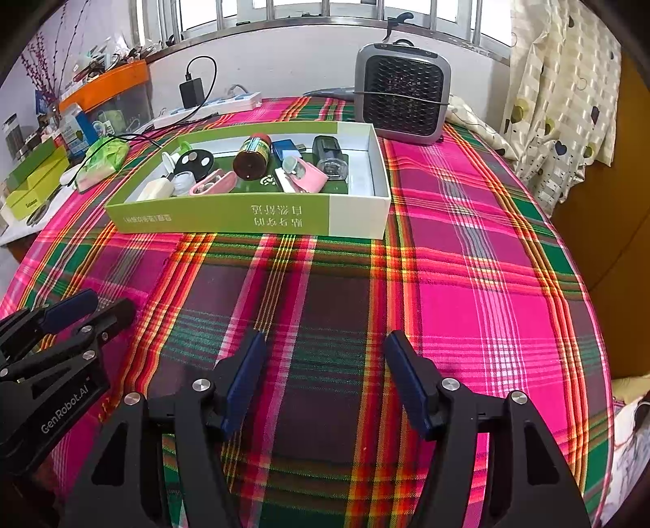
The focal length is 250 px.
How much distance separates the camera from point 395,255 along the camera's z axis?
0.159 meters

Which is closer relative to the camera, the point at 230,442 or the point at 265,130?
the point at 230,442

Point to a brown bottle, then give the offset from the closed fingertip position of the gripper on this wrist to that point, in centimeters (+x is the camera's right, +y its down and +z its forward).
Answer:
[252, 161], offset (-6.4, -13.6, 7.2)

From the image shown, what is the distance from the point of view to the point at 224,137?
24.5cm

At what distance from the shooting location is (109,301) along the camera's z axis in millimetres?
136

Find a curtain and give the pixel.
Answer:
(565, 102)

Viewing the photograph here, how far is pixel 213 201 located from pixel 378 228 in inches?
4.35

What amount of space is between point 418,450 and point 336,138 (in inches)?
10.61

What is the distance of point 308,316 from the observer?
134 mm

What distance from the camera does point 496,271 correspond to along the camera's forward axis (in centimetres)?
15.1

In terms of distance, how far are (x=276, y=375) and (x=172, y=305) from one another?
0.082 meters

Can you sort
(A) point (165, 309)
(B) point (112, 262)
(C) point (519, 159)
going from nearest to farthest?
(A) point (165, 309) < (B) point (112, 262) < (C) point (519, 159)

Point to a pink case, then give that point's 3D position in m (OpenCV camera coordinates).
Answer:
(307,177), at (-0.012, -0.072, 0.178)

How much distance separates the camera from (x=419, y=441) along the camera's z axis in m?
0.090

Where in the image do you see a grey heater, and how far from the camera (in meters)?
(400,98), 0.230 meters

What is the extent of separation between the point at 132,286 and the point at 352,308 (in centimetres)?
15.7

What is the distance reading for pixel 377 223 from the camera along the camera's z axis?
0.157 m

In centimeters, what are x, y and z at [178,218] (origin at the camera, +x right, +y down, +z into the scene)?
(-10.9, -4.1, 16.3)

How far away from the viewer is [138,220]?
164 mm

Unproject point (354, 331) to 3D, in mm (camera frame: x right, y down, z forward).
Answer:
(16, 31, 128)

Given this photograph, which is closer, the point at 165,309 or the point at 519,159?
the point at 165,309
